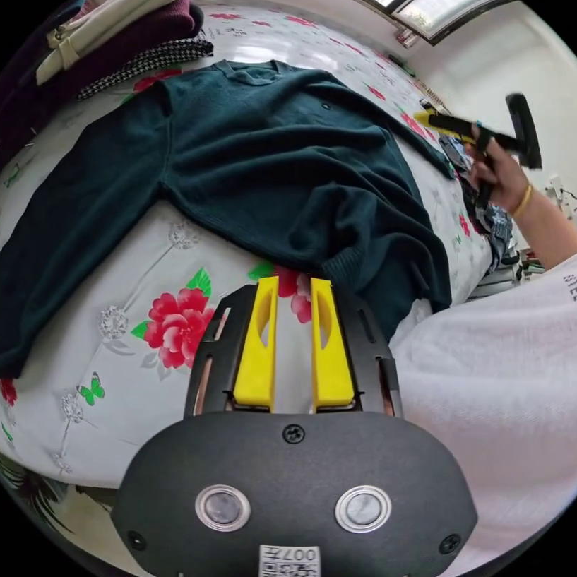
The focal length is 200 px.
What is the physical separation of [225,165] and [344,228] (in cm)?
15.7

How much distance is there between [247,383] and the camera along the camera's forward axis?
0.07 metres

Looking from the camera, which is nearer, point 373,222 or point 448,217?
point 373,222

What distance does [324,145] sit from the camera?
9.93 inches

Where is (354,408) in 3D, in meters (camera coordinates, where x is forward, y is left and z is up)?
(0.061, -0.023, -0.043)

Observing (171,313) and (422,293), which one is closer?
(171,313)

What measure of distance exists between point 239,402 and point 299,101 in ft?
1.43

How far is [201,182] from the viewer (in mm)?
184

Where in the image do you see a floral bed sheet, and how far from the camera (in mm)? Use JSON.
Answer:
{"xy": [133, 303], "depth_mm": 161}

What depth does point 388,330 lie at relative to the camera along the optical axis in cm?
25.0

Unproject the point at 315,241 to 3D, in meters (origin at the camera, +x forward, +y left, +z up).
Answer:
(0.213, -0.029, 0.052)

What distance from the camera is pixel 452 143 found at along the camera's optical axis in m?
0.57

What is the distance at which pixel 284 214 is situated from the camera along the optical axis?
0.22 m

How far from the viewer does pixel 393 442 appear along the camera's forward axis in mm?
43

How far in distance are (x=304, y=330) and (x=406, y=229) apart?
21.4cm

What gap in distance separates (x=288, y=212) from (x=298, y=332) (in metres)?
0.14

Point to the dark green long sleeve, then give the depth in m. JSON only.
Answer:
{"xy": [275, 161], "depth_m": 0.210}

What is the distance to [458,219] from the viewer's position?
0.45 metres

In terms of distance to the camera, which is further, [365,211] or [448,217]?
[448,217]
